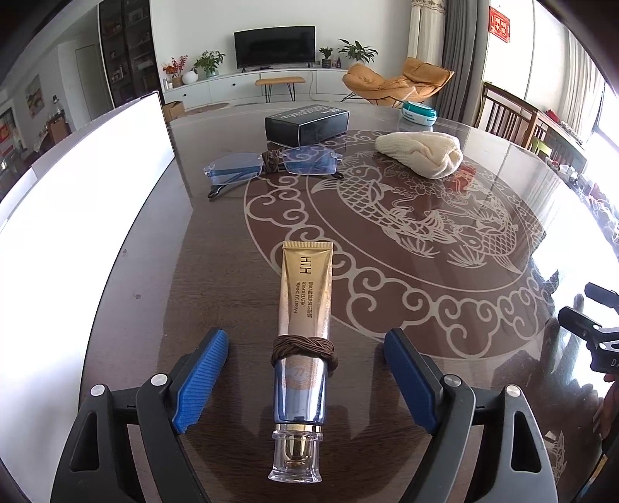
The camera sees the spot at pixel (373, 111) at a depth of 39 centimeters.
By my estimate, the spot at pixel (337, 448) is 9 centimeters from the camera.
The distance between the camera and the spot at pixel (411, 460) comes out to 8 centimeters.
